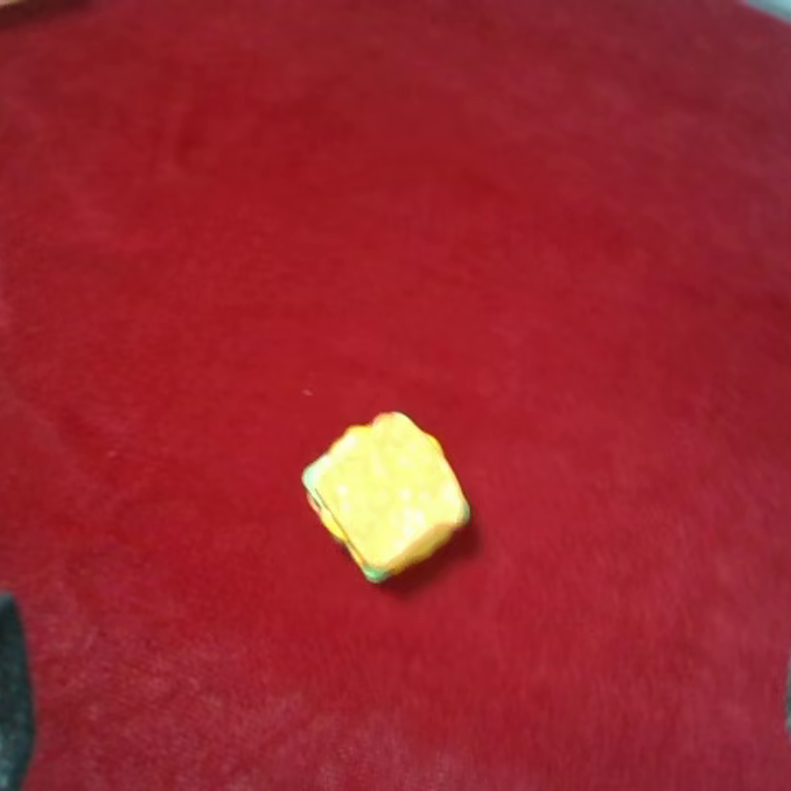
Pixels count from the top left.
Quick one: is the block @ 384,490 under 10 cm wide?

yes

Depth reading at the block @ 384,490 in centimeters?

39.9 cm

